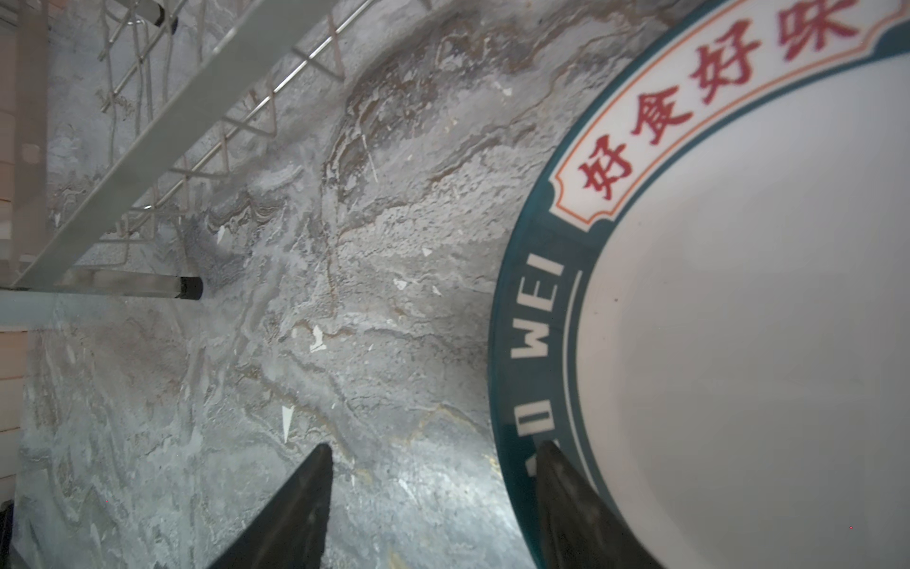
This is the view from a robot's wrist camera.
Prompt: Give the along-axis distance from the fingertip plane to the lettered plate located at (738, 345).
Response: 0.008 metres

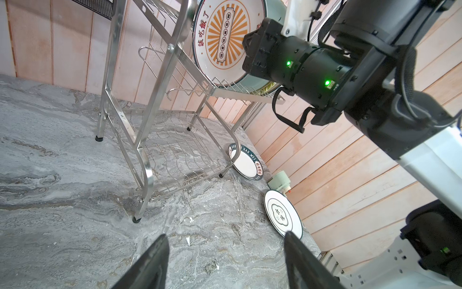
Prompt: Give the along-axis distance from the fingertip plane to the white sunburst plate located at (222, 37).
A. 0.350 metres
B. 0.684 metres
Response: A.

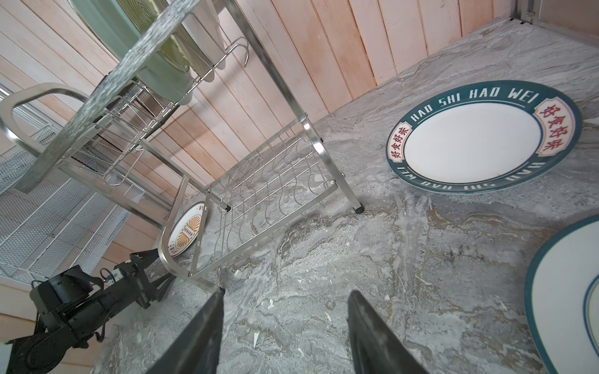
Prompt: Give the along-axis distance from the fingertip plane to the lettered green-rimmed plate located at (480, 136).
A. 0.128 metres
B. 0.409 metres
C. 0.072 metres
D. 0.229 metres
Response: D.

